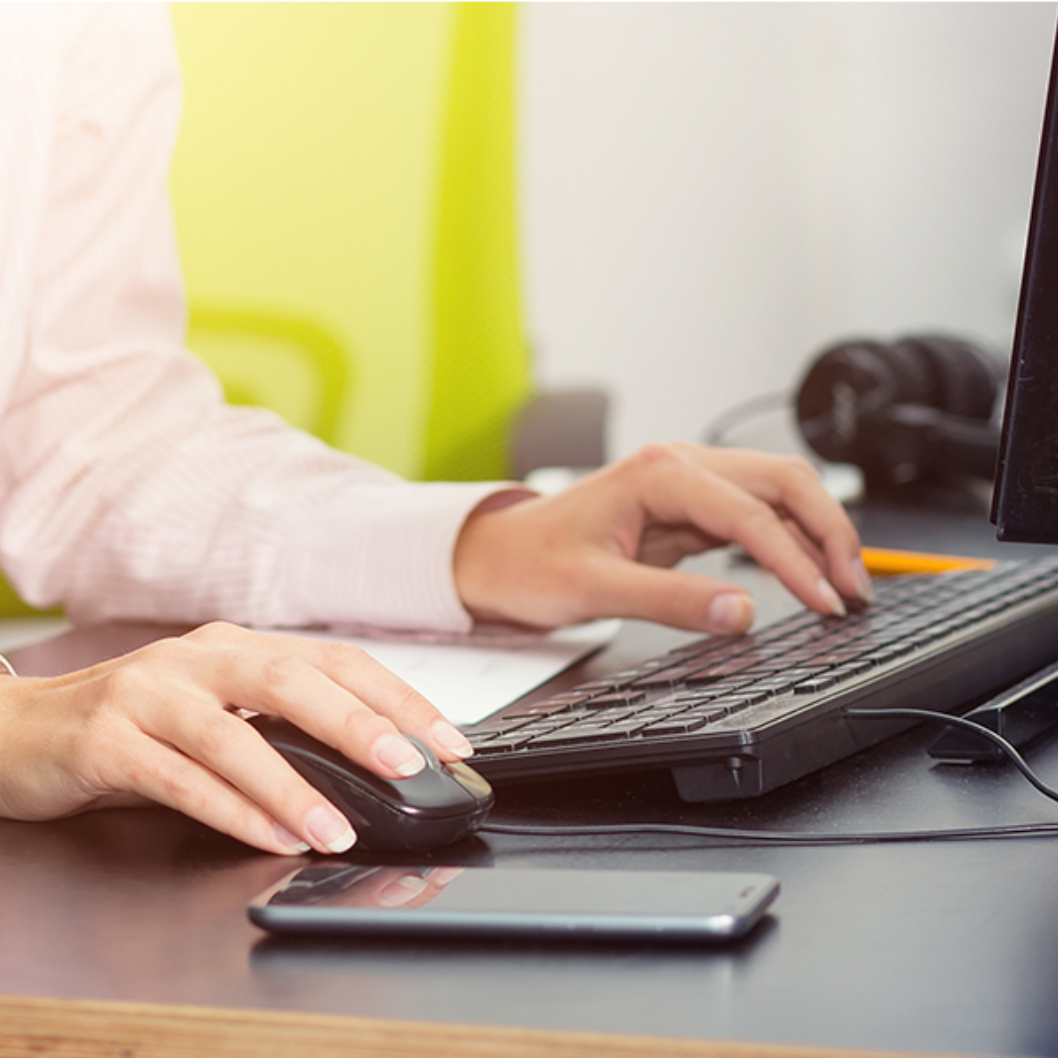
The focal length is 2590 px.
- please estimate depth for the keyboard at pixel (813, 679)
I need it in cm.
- 86.9 cm.
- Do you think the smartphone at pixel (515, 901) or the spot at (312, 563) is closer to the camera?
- Should be the smartphone at pixel (515, 901).
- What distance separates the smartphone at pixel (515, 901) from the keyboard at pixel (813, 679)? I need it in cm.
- roughly 22.0 cm
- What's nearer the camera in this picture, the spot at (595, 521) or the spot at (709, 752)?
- The spot at (709, 752) is closer.
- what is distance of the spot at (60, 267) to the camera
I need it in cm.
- 134.8 cm, roughly.
